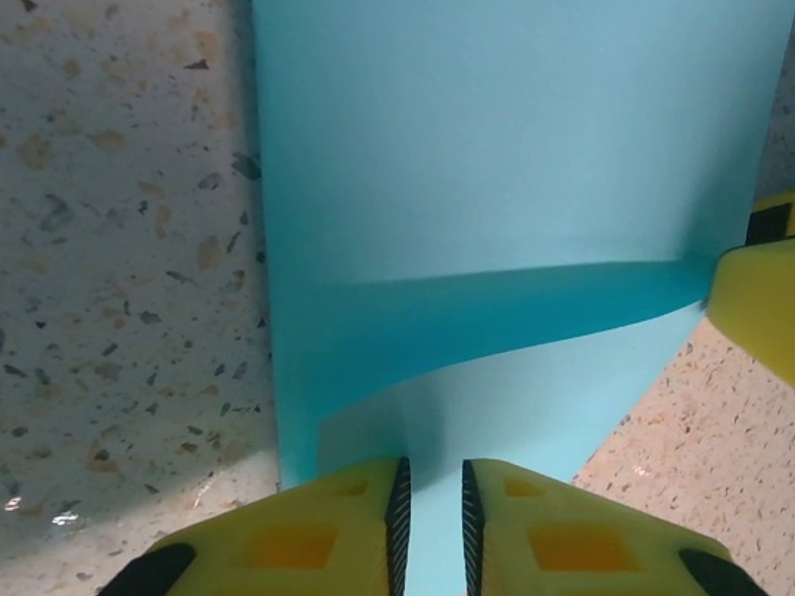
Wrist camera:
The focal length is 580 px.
Along the line the hand is pointing, how far ahead of the fingertips does the paper at (508, 111) lie?
1.6 in
The paper at (508, 111) sits on which side of the fingers, left or right?
right
Identify whether the end effector should move up or down in the wrist image to point at the paper at (508, 111).
up
